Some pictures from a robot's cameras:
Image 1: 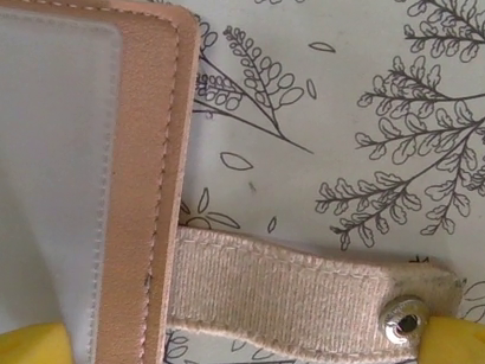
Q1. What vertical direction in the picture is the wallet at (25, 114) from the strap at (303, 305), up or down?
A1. up

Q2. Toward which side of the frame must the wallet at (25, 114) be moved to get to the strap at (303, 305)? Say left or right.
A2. right

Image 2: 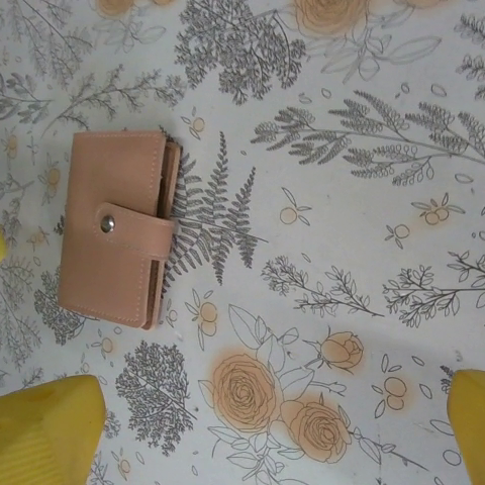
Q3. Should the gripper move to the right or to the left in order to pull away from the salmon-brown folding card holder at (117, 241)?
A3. right

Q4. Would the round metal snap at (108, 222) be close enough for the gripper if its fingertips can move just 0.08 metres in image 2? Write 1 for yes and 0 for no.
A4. 0

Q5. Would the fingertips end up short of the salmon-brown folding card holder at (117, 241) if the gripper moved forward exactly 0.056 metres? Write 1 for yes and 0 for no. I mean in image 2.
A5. 1

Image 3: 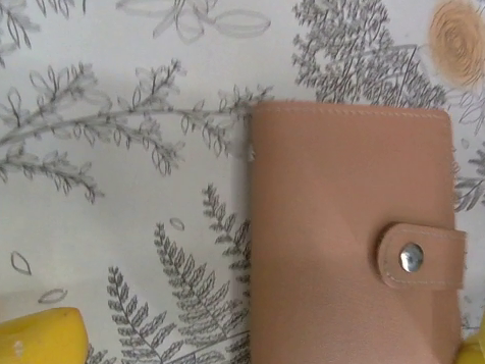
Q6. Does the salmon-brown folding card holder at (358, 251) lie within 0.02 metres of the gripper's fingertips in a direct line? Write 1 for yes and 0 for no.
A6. 0

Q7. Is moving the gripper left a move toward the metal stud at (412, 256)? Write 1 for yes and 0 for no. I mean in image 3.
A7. 0

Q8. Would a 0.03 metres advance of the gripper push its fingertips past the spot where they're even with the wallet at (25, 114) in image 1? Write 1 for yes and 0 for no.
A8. 1

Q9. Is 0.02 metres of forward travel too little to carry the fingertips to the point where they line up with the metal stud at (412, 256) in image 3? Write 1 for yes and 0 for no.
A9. 1

